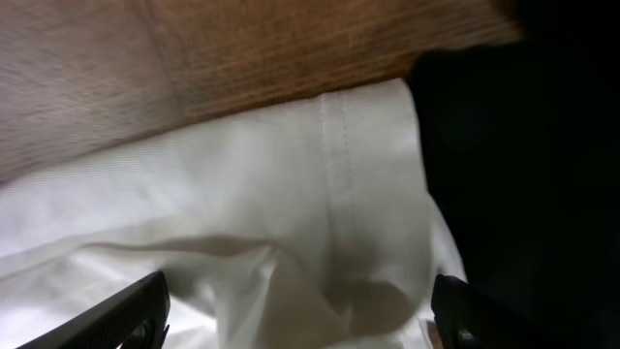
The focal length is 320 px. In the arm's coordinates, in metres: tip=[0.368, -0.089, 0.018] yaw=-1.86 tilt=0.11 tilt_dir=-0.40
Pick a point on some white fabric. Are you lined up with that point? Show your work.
White fabric: pixel (267, 203)
Going straight down, the gripper lands at: (306, 258)
Gap right in the image ≈ -0.014 m
Gap up in the image ≈ 0.019 m
Image right, in the arm's axes = (cos(yaw), sin(yaw)) = (cos(-1.86), sin(-1.86)) = (-0.285, -0.958)
Image up, in the arm's axes = (-sin(yaw), cos(yaw)) = (0.958, -0.285)
Move = gap right · image right + gap up · image up = -0.014 · (-0.285, -0.958) + 0.019 · (0.958, -0.285) = (0.022, 0.008) m
Goal = tip + move = (0.368, -0.089) + (0.022, 0.008) = (0.390, -0.081) m
Distance to move = √(0.022² + 0.008²) = 0.023 m
Lined up (within 0.02 m)? 0.023 ≥ 0.02, so no
